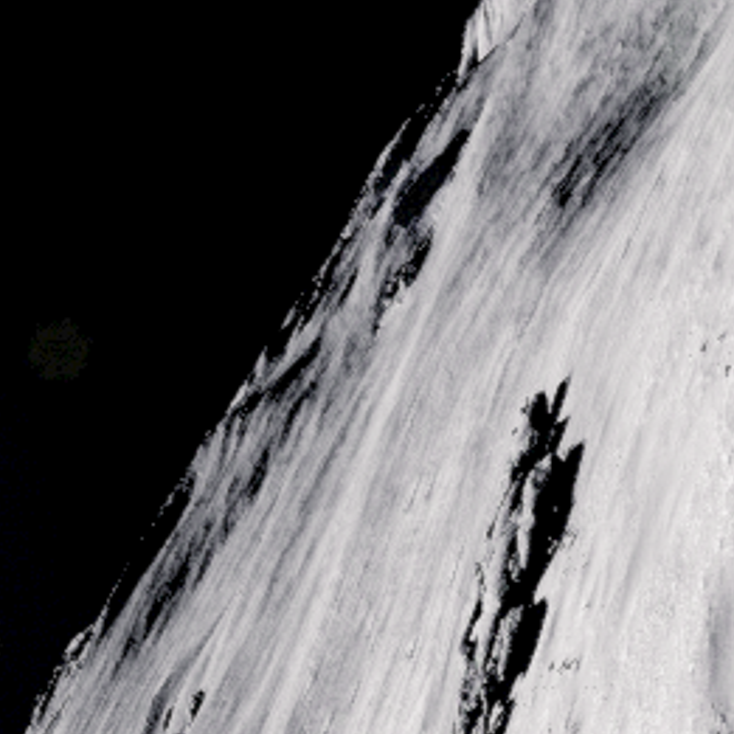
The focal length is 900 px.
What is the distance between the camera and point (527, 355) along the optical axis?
29.0 metres

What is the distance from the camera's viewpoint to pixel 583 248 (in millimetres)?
28882

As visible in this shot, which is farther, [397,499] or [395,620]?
[397,499]

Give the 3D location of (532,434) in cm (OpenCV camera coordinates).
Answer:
(276, 109, 1677)

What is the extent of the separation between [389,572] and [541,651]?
89.0ft

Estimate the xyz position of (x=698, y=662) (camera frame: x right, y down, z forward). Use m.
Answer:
(1.74, 1.57, 5.50)

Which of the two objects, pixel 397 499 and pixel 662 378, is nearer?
pixel 662 378

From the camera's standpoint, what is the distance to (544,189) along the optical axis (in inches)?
2221

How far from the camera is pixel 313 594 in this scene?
6418 cm

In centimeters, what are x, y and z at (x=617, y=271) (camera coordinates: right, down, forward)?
(468, -196, 1845)

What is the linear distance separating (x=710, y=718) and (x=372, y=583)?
117 feet

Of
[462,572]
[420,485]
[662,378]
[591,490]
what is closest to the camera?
[662,378]

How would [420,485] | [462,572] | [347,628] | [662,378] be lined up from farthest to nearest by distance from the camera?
1. [347,628]
2. [420,485]
3. [462,572]
4. [662,378]

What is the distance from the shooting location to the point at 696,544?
637 centimetres

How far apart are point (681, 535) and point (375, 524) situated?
129 ft

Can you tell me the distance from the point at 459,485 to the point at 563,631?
2114cm

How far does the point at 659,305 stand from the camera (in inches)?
473

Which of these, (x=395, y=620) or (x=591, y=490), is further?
(x=395, y=620)

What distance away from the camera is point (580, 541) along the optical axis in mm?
10760

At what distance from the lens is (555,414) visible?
18.5 meters

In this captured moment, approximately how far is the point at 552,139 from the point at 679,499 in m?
69.7

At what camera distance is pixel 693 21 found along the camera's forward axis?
155ft

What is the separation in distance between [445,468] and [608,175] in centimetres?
1269
